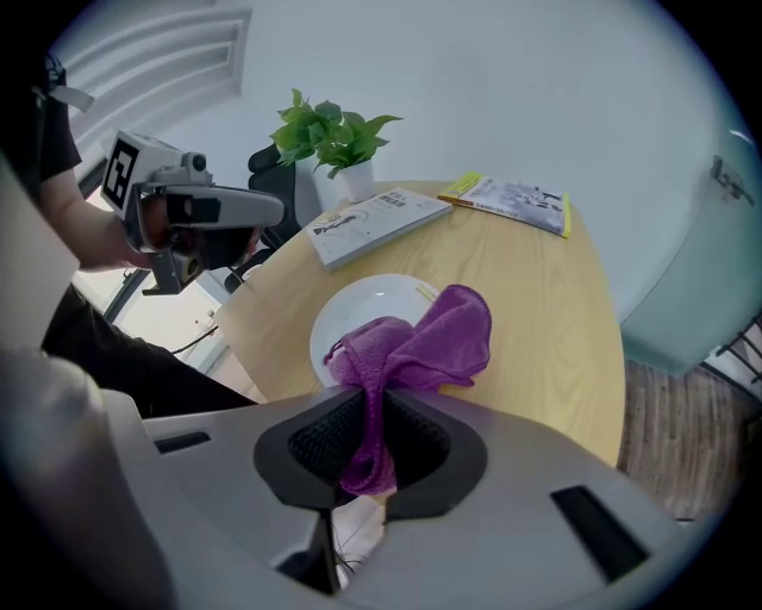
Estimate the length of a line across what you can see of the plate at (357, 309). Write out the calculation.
Actual size ≈ 15.7 cm
Edge pixels: (309, 357), (416, 278)
Size in the image = √((416 − 309)² + (357 − 278)²) = 133 px
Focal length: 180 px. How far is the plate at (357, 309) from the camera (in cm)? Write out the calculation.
Distance = focal length × actual size / size in the image = 180 × 15.7 / 133 = 21.2 cm
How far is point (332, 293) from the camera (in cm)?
25.0
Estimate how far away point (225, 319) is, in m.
0.28
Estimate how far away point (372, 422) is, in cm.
9.5
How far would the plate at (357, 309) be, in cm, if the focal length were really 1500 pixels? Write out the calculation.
Distance = focal length × actual size / size in the image = 1500 × 15.7 / 133 = 177.1 cm
